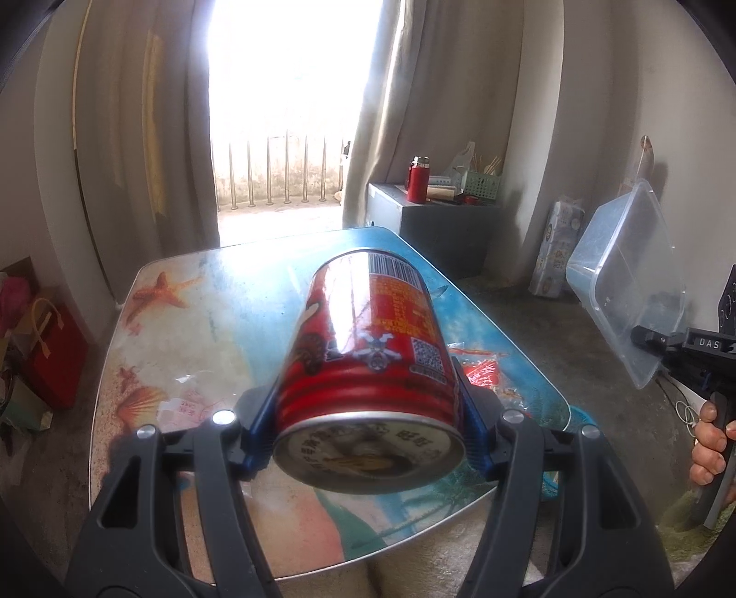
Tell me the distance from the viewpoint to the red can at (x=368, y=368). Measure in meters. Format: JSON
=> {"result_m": 0.08}
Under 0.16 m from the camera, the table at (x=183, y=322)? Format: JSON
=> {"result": false}
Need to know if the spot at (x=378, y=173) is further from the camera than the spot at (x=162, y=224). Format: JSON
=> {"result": true}
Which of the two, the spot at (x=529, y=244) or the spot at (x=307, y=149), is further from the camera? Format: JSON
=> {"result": "spot at (x=307, y=149)"}
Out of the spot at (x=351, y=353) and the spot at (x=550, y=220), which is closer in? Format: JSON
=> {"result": "spot at (x=351, y=353)"}
